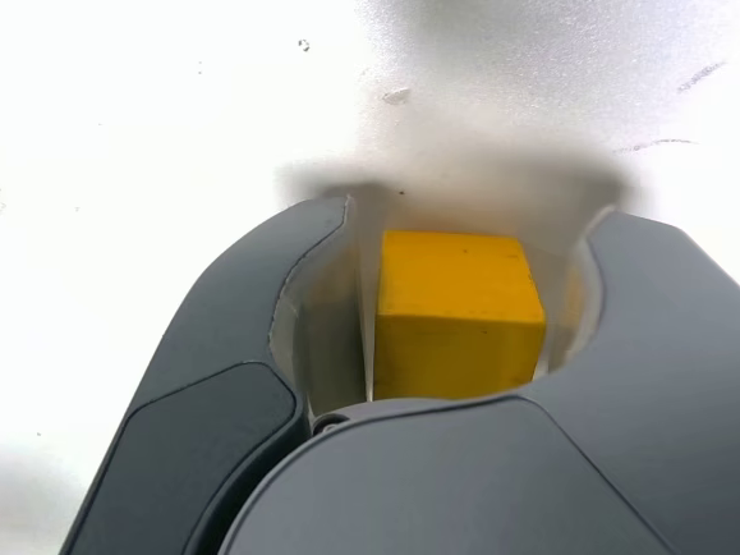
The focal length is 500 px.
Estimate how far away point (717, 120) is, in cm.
12.7
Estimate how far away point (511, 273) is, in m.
0.133
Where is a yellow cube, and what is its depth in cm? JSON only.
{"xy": [460, 315], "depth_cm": 11.8}
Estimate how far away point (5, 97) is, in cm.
14.3
